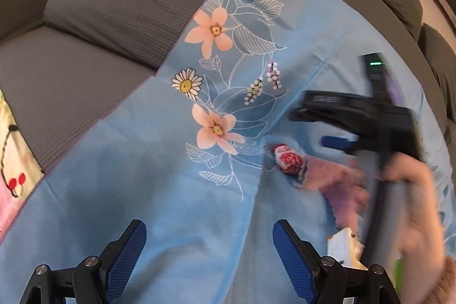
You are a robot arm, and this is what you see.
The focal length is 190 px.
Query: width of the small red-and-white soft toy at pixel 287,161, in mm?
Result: roughly 39 millimetres
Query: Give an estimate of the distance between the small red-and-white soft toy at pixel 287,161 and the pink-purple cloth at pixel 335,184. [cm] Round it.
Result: roughly 12 centimetres
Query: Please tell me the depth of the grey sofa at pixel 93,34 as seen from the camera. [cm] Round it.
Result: roughly 28 centimetres
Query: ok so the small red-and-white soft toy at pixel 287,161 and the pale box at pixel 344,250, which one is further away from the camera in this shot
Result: the small red-and-white soft toy
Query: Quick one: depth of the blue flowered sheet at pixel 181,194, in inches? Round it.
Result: roughly 9 inches
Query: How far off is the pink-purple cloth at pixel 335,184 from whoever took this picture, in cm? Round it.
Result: roughly 31 centimetres
